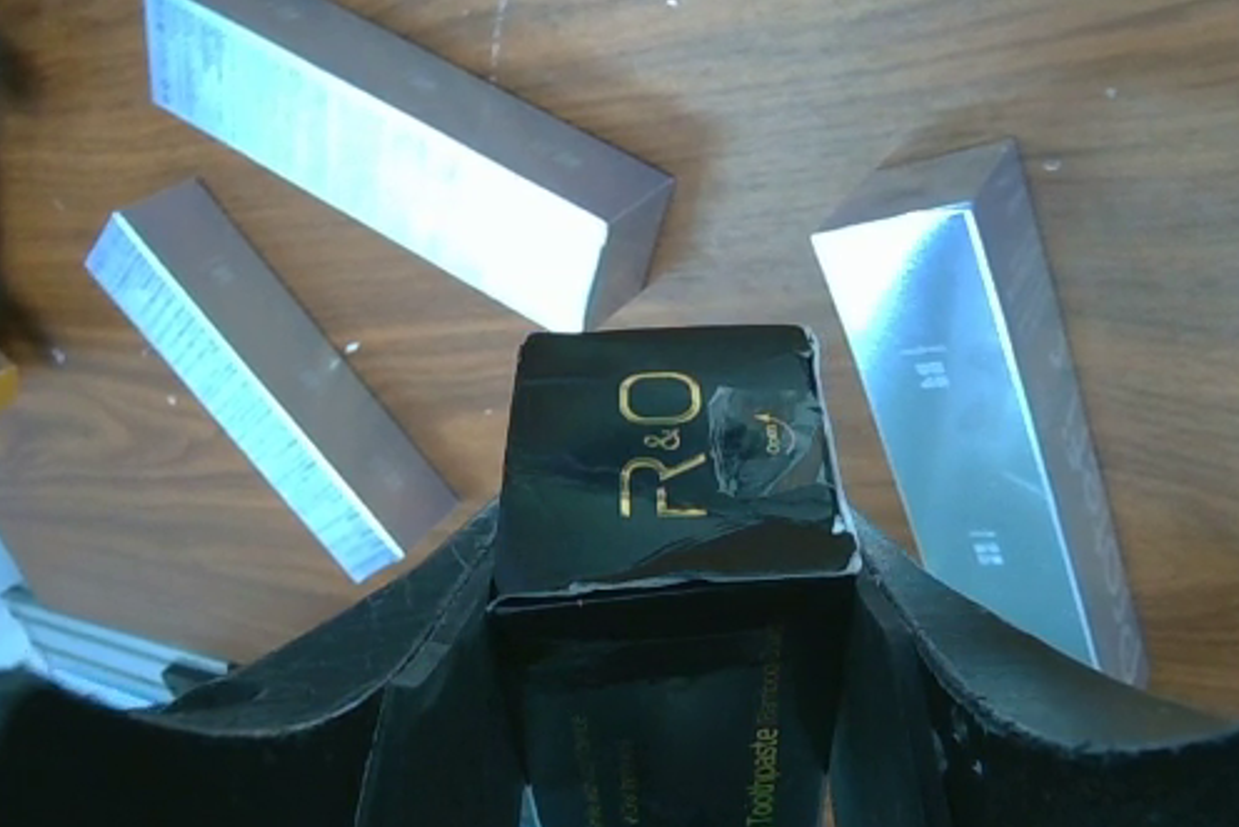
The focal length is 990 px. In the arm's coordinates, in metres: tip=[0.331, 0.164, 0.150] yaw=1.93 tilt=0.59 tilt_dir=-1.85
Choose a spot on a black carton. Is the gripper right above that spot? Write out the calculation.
Black carton: at (675, 543)
Where the gripper would land: (881, 272)
Gap right in the picture ≈ 0.017 m (as if seen from straight overhead; perspective puts the point's pixel left of the landing spot)
Gap up in the picture ≈ 0.022 m (as if seen from straight overhead; perspective puts the point's pixel below the landing spot)
Picture right, in the arm's axes = (cos(yaw), sin(yaw)) = (cos(1.93), sin(1.93)) = (-0.352, 0.936)
Picture up, in the arm's axes = (-sin(yaw), cos(yaw)) = (-0.936, -0.352)
Move = gap right * picture right + gap up * picture up = 0.017 * (-0.352, 0.936) + 0.022 * (-0.936, -0.352) = (-0.027, 0.008) m
New position = tip + move = (0.331, 0.164) + (-0.027, 0.008) = (0.304, 0.172) m
Length of the move = sqrt((-0.027)^2 + 0.008^2) = 0.028 m
Lined up (within 0.02 m)? 0.028 >= 0.02, so no
